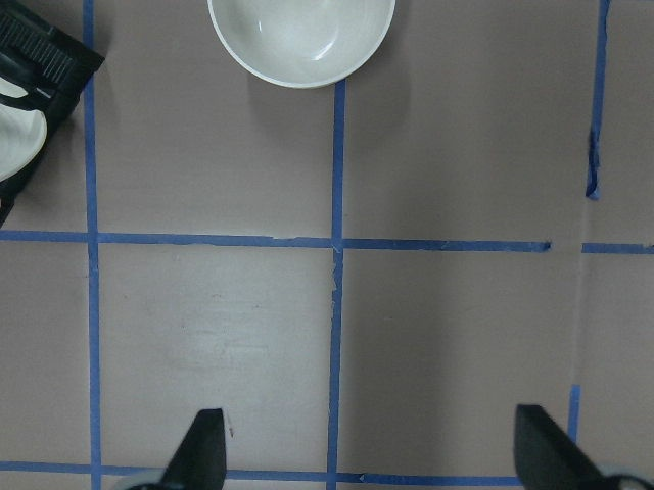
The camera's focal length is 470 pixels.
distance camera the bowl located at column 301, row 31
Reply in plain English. Depth: 17.2 inches.
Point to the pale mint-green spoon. I can't find the pale mint-green spoon in this picture.
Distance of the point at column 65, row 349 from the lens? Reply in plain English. It's 18.6 inches away.
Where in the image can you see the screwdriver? I can't tell, because I don't see any screwdriver.
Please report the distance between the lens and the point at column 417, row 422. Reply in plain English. Approximately 18.7 inches.
